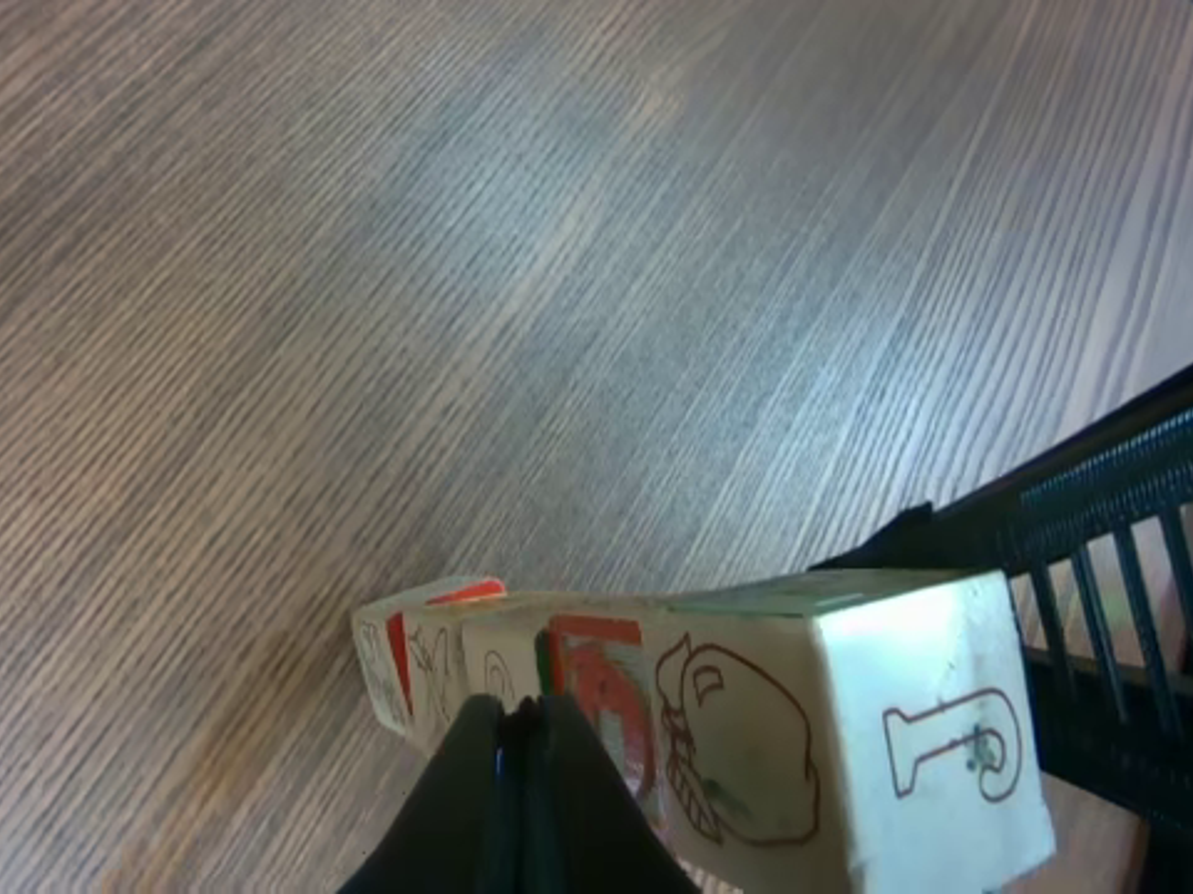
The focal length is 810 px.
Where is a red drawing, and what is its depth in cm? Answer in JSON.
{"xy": [736, 771], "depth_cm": 8.4}
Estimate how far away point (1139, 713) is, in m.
0.099
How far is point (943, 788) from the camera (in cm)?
7.6
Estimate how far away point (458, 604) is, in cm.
17.6
